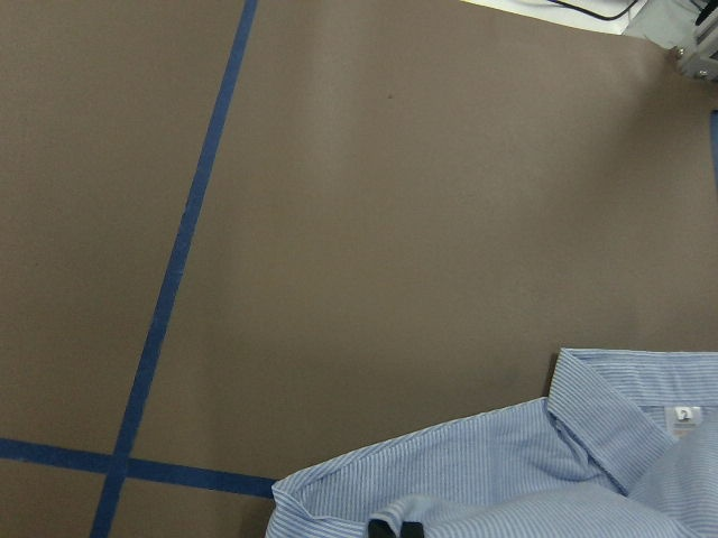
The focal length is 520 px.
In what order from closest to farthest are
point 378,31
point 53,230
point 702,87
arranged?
point 53,230 → point 378,31 → point 702,87

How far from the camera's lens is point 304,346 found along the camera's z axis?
1.057ft

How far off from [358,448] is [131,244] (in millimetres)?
188

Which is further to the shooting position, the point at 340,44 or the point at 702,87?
the point at 702,87

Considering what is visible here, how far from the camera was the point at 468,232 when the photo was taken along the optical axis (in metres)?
0.37

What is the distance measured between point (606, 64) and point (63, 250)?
0.44 meters

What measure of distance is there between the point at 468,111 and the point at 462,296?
0.500 feet

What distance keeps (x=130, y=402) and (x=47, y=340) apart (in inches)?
2.41

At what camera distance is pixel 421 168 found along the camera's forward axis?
0.38 meters

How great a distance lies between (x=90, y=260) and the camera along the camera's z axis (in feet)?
1.05

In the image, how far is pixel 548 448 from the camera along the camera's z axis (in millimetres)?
321

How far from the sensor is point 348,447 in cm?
30.6

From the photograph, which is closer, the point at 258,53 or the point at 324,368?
the point at 324,368

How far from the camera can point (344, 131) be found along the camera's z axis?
15.04 inches

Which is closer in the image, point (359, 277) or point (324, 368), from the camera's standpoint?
point (324, 368)

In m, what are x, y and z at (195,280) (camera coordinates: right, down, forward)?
(-0.102, 0.005, 0.326)

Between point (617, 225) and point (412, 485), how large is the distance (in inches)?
9.52

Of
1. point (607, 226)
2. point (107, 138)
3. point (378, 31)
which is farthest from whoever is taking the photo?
point (378, 31)

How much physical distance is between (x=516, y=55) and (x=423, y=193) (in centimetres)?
16.2

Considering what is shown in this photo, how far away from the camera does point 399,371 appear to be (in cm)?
32.6

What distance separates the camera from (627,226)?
0.39 m

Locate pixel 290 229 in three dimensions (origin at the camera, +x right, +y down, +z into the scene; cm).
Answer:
(-4.6, -2.9, 34.8)

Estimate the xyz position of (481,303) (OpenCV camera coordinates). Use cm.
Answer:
(8.2, 2.1, 35.0)
